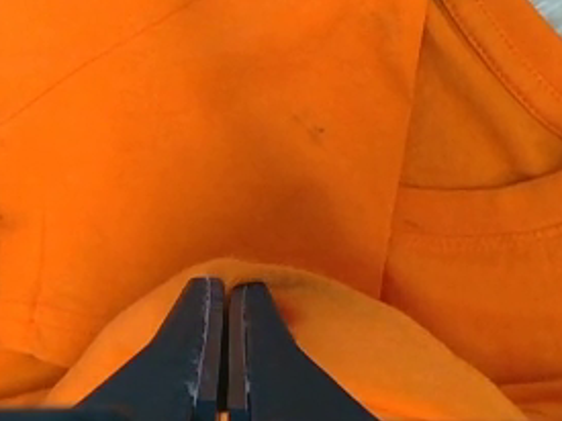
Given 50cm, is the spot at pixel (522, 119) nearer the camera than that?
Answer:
Yes.
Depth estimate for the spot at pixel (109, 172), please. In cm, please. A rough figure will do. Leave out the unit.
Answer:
29
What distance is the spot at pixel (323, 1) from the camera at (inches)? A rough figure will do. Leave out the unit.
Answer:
10
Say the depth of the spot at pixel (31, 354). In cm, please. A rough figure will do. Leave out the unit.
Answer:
30
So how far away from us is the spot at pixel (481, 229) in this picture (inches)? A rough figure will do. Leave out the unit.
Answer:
11
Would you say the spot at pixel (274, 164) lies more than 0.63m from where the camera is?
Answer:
No.
